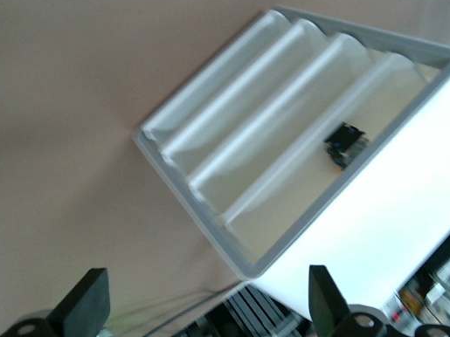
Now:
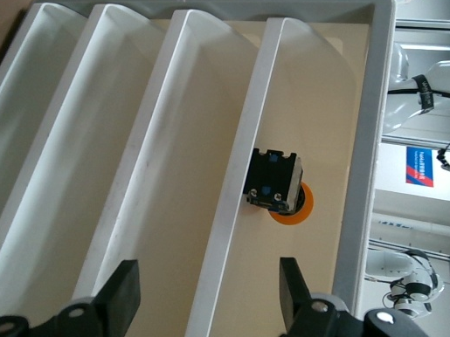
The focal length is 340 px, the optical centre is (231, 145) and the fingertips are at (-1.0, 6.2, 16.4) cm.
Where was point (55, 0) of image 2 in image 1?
[281, 10]
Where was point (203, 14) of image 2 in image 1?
[353, 39]
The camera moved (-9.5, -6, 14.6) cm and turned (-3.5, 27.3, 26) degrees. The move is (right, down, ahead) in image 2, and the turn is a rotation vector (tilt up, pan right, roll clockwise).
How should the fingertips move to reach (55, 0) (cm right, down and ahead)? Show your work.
Match in image 1: (281, 10)
Lens distortion: small, but there's too little parallax to triangulate reliably
Depth ≈ 27.8 cm
Right of the camera ≈ -14.6 cm
Down from the camera ≈ -12.0 cm
Offset = (right, down, depth) - fingertips = (-14.6, -12.0, 27.8) - (-1.0, 6.2, 16.4) = (-13.6, -18.2, 11.4) cm
Would closing now pinch that exact spot? no
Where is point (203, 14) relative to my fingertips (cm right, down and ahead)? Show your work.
Match in image 1: (353, 39)
Lens distortion: small
Without the rotation = (353, 39) rotated by (3.5, -27.3, -26) degrees = (129, 12)
Shift in x = 129 - 203 = -74 px
Pixels from centre = 129 - 231 = -102 px
Depth = (focal length × move right - pixels from centre × move ahead) / shift = (340 × (-9.5) - (-102) × 14.6) / (-74) = (-3230 - (-1489.2)) / (-74) = -1740.8 / (-74) = 23.5 cm
Right of the camera = (x - centre x) × depth / focal length = (203 - 231) × 23.5 / 340 = -1.9 cm
Down from the camera = (y - centre y) × depth / focal length = (14 - 145) × 23.5 / 340 = -9.1 cm
Offset = (right, down, depth) - fingertips = (-1.9, -9.1, 23.5) - (-1.0, 6.2, 16.4) = (-0.9, -15.3, 7.1) cm
Would closing now pinch that exact spot? no
